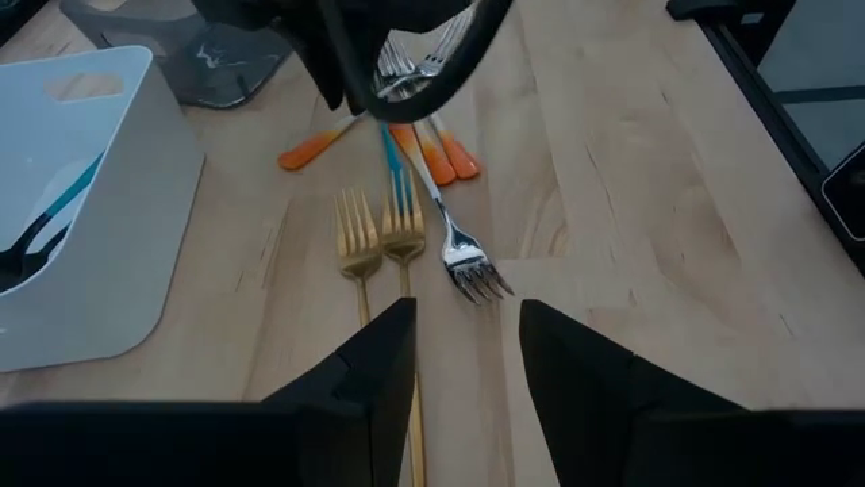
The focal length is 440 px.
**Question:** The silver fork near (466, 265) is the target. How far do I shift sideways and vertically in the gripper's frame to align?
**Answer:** 0.008 m right / 0.044 m down

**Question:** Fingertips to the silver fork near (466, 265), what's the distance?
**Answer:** Roughly 0.152 m

